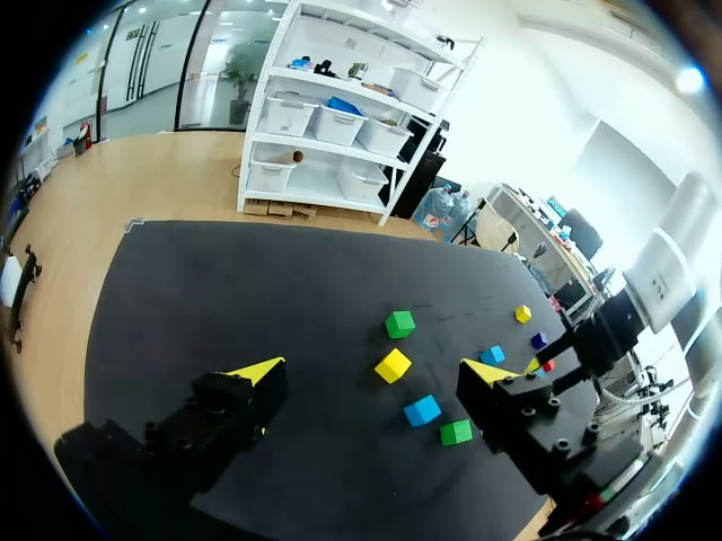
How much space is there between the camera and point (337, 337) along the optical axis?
0.308 meters

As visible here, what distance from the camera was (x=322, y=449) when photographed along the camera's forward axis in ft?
0.662

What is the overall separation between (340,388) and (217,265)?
241 mm

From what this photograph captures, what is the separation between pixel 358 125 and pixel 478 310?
1255mm

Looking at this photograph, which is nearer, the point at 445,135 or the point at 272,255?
the point at 272,255

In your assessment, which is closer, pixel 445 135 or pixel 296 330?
pixel 296 330

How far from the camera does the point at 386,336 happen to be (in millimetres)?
341

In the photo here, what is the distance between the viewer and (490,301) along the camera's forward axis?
0.522m

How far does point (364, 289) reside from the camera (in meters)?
0.386

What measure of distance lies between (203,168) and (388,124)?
1.589 metres

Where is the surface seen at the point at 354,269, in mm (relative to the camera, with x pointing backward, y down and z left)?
(-406, -9, 29)

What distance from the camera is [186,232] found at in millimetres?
299

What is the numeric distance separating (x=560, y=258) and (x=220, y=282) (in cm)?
329.1

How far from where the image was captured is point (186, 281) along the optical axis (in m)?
0.253

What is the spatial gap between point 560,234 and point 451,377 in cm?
270.2

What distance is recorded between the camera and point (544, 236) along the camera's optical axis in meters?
2.457

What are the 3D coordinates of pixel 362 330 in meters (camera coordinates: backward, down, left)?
(-0.331, 0.079, 0.013)

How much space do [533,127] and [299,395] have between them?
3.384 m

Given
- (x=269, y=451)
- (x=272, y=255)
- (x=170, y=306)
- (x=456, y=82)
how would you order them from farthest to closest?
(x=456, y=82) > (x=272, y=255) > (x=170, y=306) > (x=269, y=451)

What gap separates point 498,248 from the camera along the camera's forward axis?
1536 millimetres

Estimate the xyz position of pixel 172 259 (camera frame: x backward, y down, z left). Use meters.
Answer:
(-0.258, -0.023, 0.294)

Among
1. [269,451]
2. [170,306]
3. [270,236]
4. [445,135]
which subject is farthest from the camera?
[445,135]

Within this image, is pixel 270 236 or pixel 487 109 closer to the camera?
pixel 270 236
